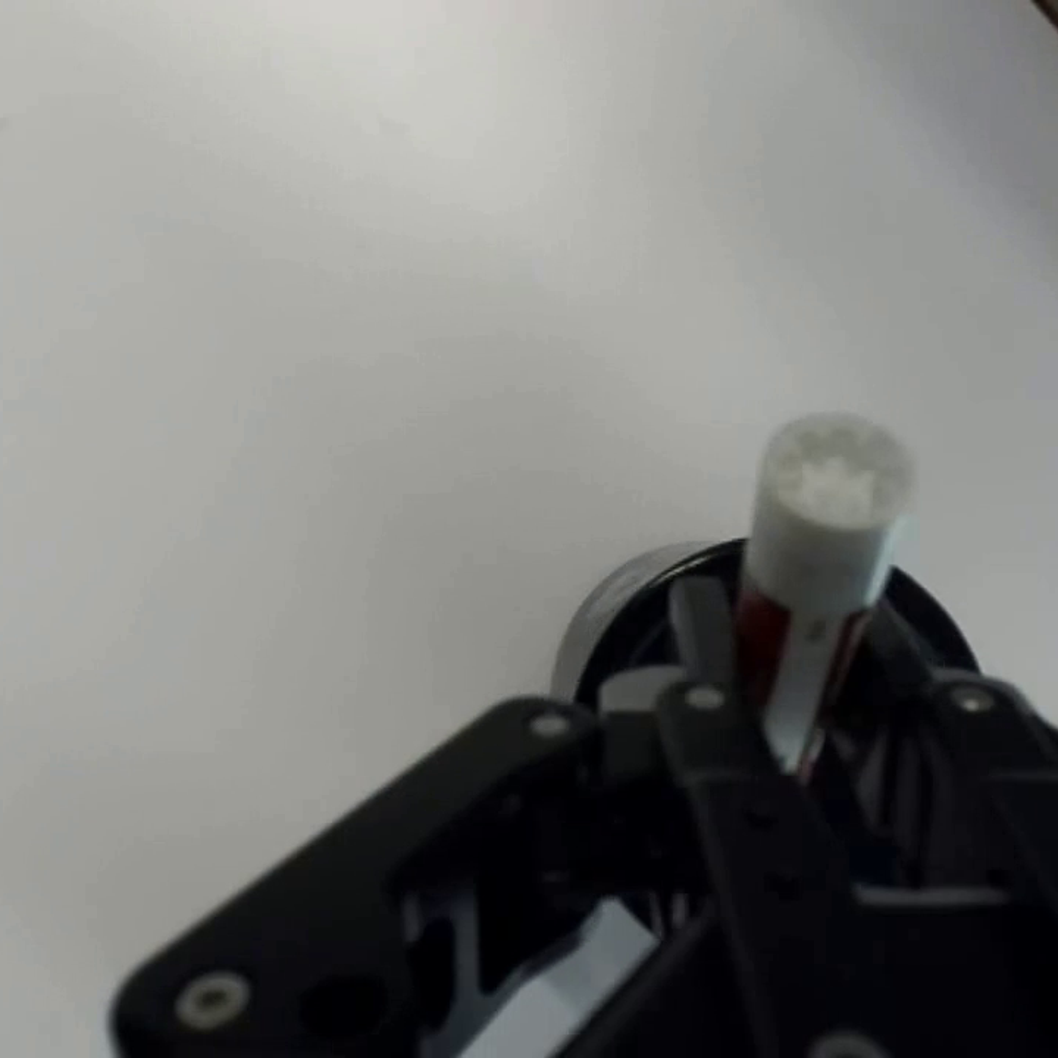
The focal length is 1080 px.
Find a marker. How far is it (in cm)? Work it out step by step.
Position in the image: (838, 465)
Edge pixels: (744, 572), (871, 606)
Size in pixels = sqrt((871 - 744)^2 + (606 - 572)^2) = 131 px
Actual size ≈ 1.7 cm
Depth = focal length * actual size / size in pixels = 1080 * 1.7 / 131 = 14.0 cm
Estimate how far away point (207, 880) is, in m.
0.324
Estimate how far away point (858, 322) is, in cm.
34.2
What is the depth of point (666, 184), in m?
0.335
